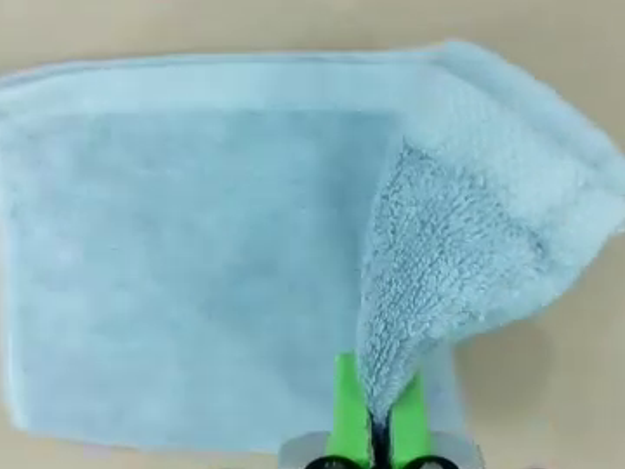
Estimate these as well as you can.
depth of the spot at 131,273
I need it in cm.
Roughly 27.5 cm
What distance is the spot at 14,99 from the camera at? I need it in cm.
Roughly 26.3 cm
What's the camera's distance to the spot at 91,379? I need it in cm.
Roughly 28.7 cm
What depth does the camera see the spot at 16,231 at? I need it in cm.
Roughly 27.5 cm
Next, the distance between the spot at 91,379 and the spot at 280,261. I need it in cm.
Roughly 11.2 cm
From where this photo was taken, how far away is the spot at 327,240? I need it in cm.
Roughly 26.8 cm
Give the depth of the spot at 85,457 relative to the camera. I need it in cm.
Roughly 29.8 cm
